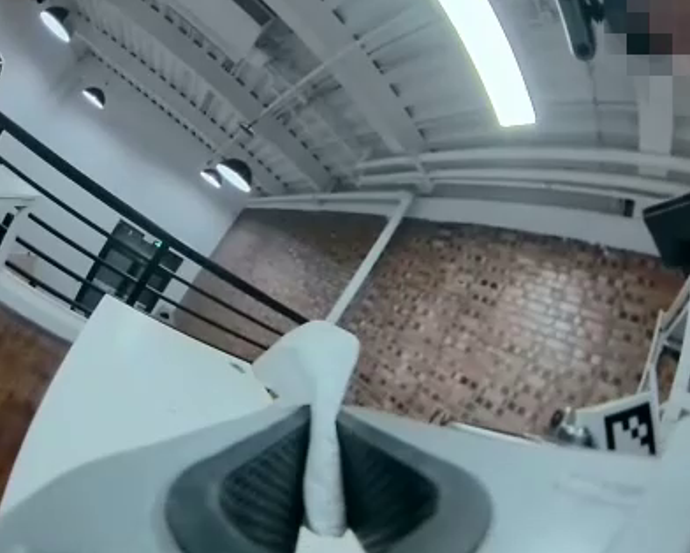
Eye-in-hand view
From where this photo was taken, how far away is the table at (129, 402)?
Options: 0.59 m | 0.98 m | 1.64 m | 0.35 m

0.35 m

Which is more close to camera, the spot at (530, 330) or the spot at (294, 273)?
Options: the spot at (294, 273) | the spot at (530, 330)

the spot at (530, 330)

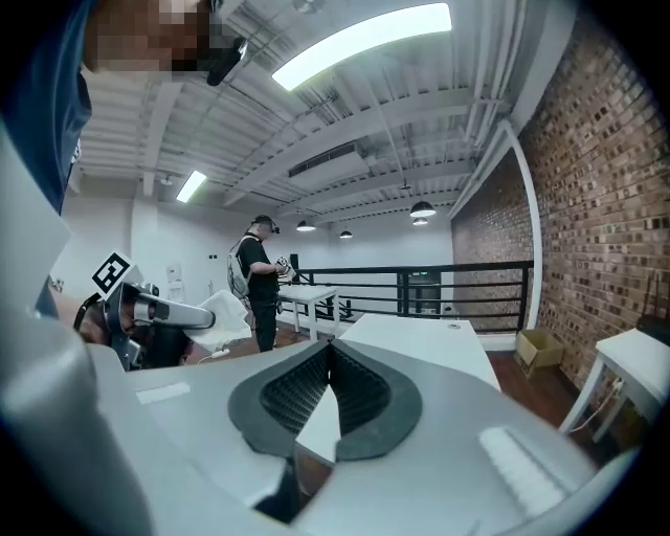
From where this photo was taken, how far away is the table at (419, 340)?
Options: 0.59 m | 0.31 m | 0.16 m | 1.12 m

0.59 m

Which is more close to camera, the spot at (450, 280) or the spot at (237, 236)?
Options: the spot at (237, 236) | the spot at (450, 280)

the spot at (237, 236)

